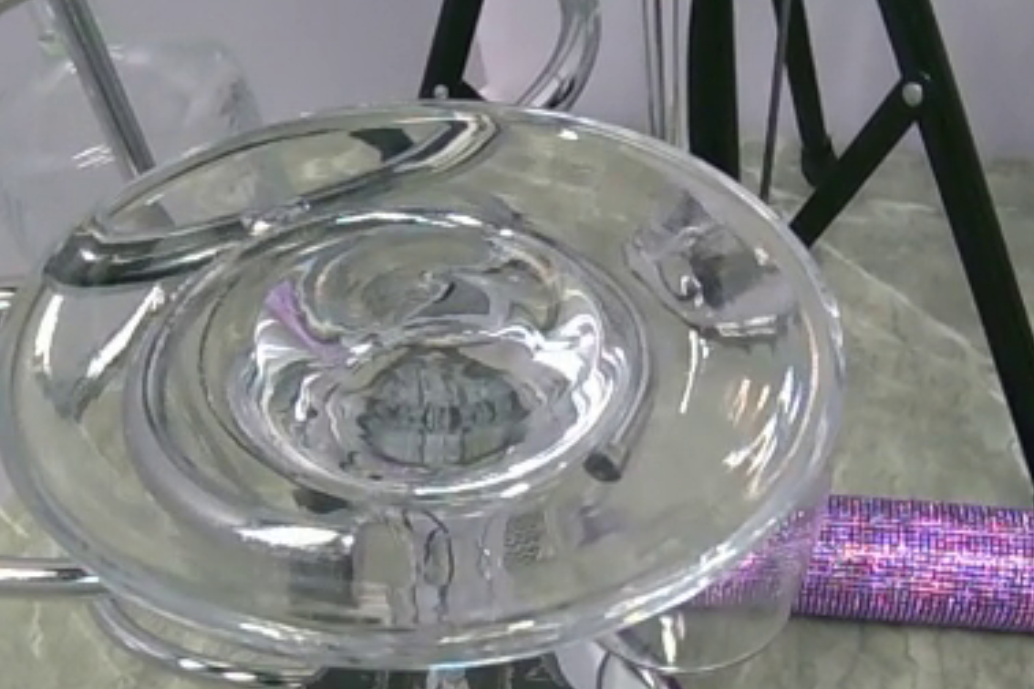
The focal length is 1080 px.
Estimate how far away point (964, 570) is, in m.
0.320
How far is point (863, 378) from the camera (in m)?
0.438
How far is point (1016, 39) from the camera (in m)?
0.540
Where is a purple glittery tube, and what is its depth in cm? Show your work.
Position in the image: (893, 561)
Edge pixels: (936, 624), (944, 504)
Span in the image = sqrt((944 - 936)**2 + (624 - 504)**2) = 120 px
True span ~ 3.7 cm
Distance = focal length * true span / span in the image = 1080 * 3.7 / 120 = 33.3 cm
